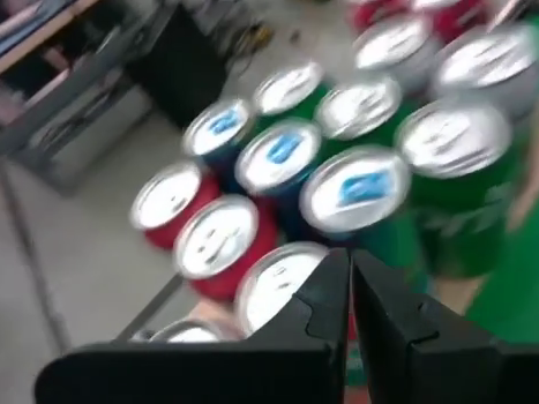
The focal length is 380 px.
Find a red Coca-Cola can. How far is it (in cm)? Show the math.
Position in the image: (177, 192)
Opposite edges: (144, 232), (200, 170)
Apparent size = sqrt((200 - 144)**2 + (232 - 170)**2) = 84 px
Real size ~ 5.5 cm
Depth = focal length * real size / apparent size = 380 * 5.5 / 84 = 24.9 cm
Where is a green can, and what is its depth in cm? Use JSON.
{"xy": [458, 151], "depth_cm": 18.5}
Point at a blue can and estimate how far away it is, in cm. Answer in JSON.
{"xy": [277, 163], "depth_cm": 21.9}
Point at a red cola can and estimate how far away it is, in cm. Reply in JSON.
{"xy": [454, 7], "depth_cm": 26.4}
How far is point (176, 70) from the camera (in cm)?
214.3
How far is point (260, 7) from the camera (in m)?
3.08
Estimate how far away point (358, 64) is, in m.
0.26
